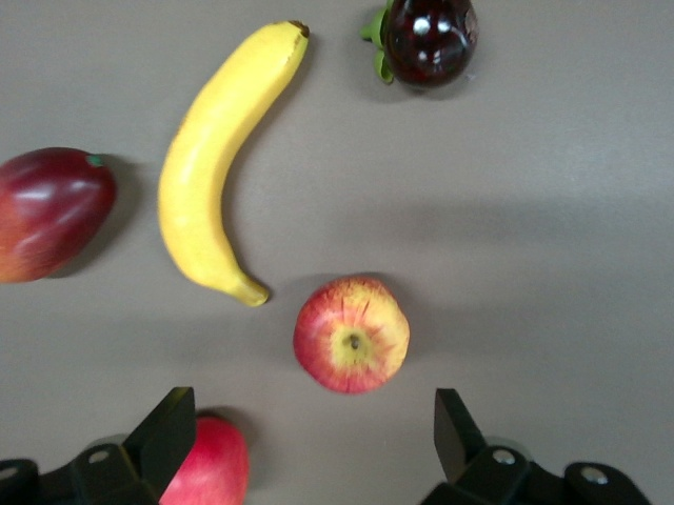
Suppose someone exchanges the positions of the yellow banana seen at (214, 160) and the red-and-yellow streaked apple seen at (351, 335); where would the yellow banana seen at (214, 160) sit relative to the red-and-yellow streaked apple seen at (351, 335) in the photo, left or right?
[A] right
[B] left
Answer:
A
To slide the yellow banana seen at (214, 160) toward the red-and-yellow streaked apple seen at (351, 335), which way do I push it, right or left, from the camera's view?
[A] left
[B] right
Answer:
B
